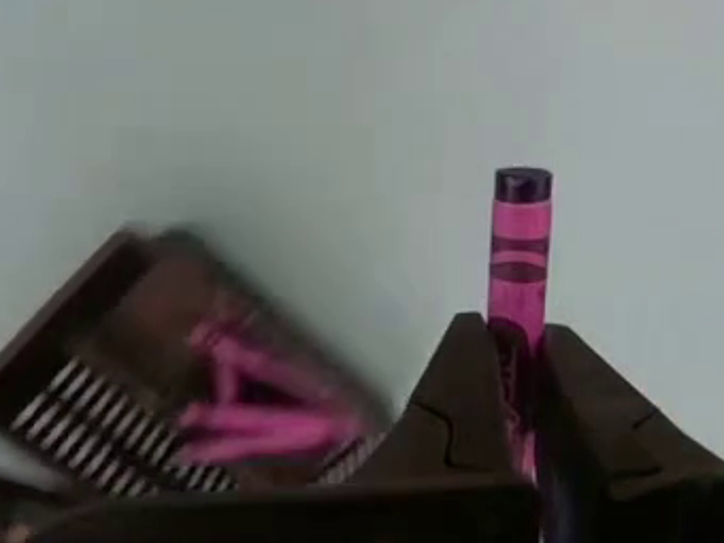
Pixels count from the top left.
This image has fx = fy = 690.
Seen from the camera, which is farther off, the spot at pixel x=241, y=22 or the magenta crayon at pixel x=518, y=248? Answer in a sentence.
Ranking the spot at pixel x=241, y=22 and the magenta crayon at pixel x=518, y=248 by depth, the farther comes out as the spot at pixel x=241, y=22.
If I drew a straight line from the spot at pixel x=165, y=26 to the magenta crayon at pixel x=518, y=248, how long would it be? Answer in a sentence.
The estimated distance from the magenta crayon at pixel x=518, y=248 to the spot at pixel x=165, y=26 is 22.7 centimetres.
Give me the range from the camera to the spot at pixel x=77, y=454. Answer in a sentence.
In camera coordinates, the spot at pixel x=77, y=454 has a depth of 32.5 centimetres.
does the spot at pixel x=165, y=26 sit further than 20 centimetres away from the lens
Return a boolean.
true
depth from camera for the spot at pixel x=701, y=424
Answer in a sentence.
The camera sees the spot at pixel x=701, y=424 at a depth of 32.7 centimetres.
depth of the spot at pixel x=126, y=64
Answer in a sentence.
The spot at pixel x=126, y=64 lies at roughly 28.8 centimetres from the camera.
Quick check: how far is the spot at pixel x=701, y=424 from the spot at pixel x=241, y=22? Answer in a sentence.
distance from the spot at pixel x=701, y=424 to the spot at pixel x=241, y=22 is roughly 28.1 centimetres
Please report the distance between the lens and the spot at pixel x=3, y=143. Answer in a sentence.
The estimated depth of the spot at pixel x=3, y=143 from the camera is 30.7 centimetres.
